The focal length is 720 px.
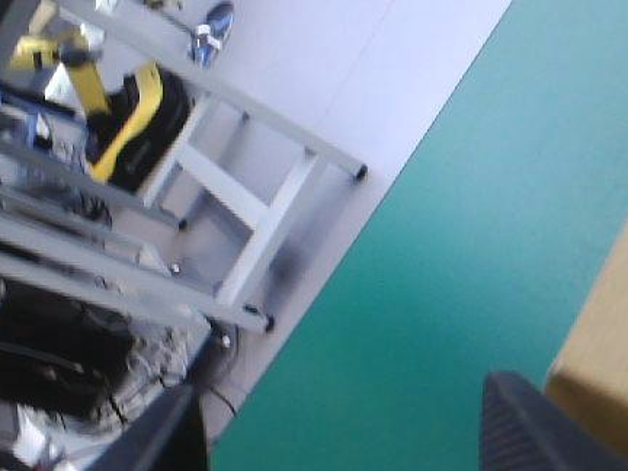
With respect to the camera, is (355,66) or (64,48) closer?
(355,66)

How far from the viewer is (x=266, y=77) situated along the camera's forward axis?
279.4 centimetres

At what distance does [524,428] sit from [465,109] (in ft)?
1.85

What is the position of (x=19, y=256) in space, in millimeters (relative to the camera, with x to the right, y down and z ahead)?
(-800, 58, 1992)

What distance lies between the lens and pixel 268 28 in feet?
9.77

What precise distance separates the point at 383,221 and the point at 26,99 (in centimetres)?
341.8

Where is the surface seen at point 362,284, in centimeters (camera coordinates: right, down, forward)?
(4.3, 4.3, 63.4)

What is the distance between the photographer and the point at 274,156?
2.59m

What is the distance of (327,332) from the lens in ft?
2.10

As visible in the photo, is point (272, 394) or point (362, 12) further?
point (362, 12)

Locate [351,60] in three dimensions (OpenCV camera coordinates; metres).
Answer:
(0.122, -0.577, 2.371)

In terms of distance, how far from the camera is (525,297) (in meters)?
0.50

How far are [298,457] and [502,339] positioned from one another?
209 mm

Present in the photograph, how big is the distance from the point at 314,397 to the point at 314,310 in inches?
3.44

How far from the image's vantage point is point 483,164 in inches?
23.06

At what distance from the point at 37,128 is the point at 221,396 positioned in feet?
7.43

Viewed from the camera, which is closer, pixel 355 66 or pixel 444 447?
pixel 444 447

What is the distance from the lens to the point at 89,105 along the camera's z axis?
11.693 ft

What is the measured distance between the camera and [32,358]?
6.627 ft

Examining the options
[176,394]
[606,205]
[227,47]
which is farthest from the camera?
[227,47]

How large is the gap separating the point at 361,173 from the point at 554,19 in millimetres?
1441

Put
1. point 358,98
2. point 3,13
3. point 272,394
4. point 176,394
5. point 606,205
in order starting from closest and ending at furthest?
point 176,394 → point 606,205 → point 272,394 → point 3,13 → point 358,98

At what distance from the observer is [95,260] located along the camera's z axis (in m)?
1.82
